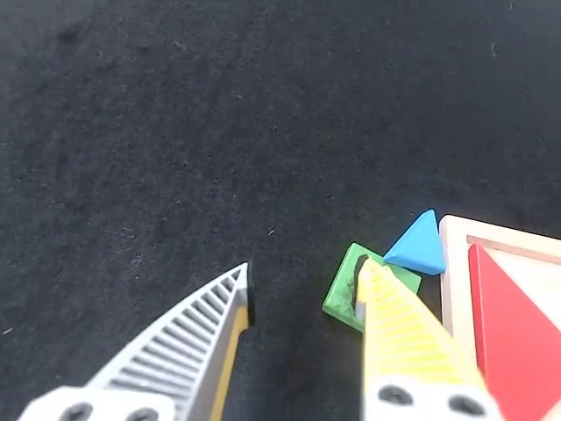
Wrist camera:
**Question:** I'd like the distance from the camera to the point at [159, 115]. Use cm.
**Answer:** That's 22.0 centimeters.

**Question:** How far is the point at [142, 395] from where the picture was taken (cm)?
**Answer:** 7.3 centimeters from the camera.

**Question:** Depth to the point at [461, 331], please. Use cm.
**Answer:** It's 17.2 centimeters away.

